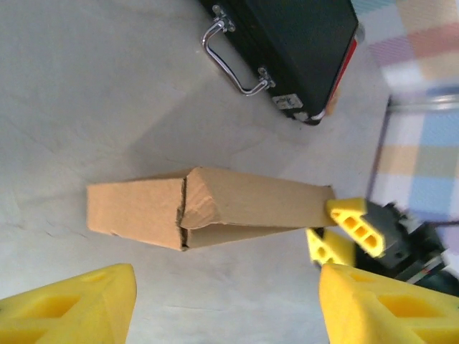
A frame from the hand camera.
If the gripper picked up the box at pixel (198, 207), would it bring it closer to the camera or farther from the camera to place it at the metal handle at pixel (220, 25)? farther
Going by the photo, to move the black case at pixel (298, 39) to where the box at pixel (198, 207) is, would you go right or left? left
Compared with the black case at pixel (298, 39), is the metal handle further right or left in the photo? left
Measured from the camera, is the black case at pixel (298, 39) farther or closer than the box at pixel (198, 207)? farther
From what you can see on screen, is the metal handle up or down from the box at pixel (198, 207)? up
